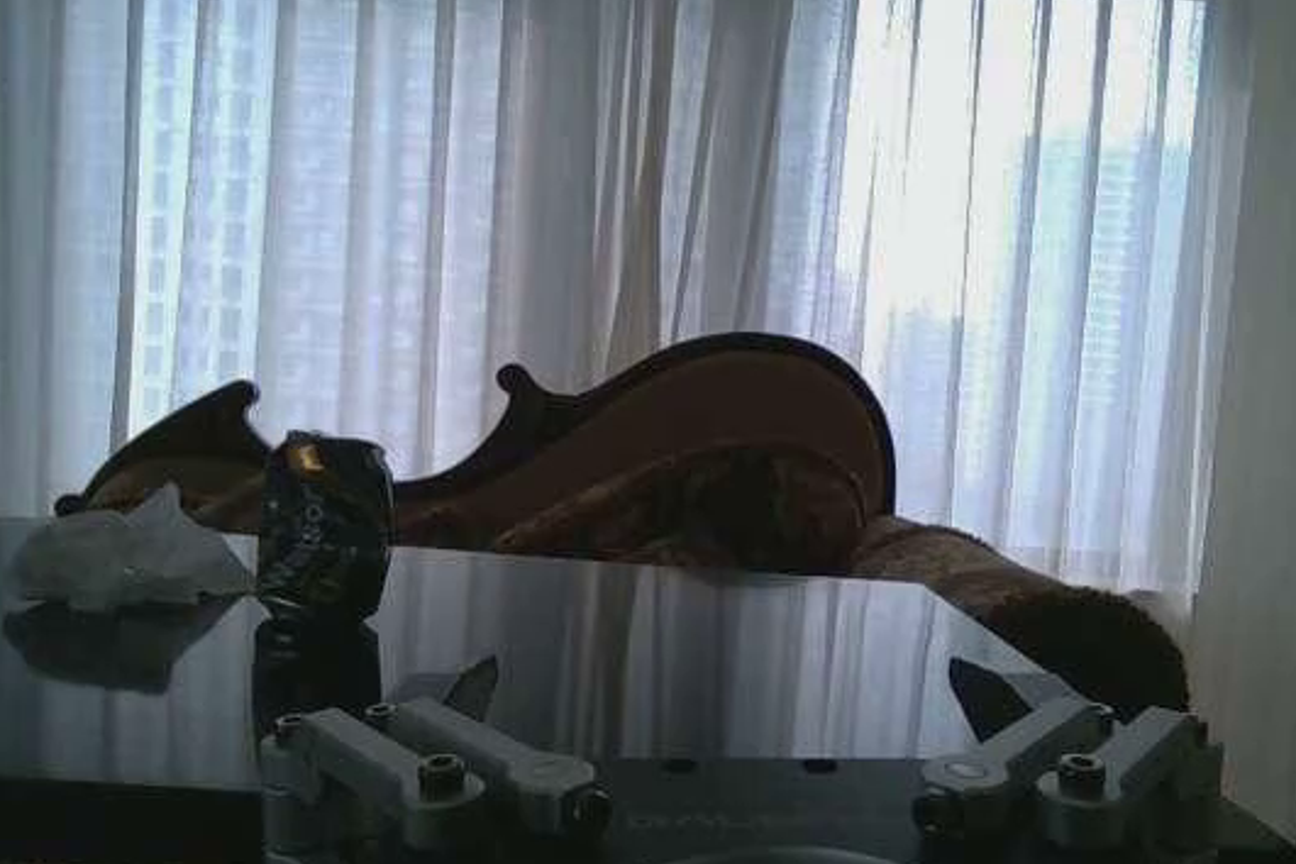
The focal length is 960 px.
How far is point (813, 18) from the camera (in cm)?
253.6
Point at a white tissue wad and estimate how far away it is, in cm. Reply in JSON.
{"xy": [96, 560], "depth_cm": 48.7}
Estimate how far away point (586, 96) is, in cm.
248.6
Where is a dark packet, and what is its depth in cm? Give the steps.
Pixel: (325, 545)
Endpoints: (318, 619), (333, 436)
Size in the image = sqrt((333 - 318)^2 + (619 - 436)^2) = 184 px
Physical size ≈ 9.4 cm
Depth = focal length * physical size / size in the image = 960 * 9.4 / 184 = 49.0 cm
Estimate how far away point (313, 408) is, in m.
2.50
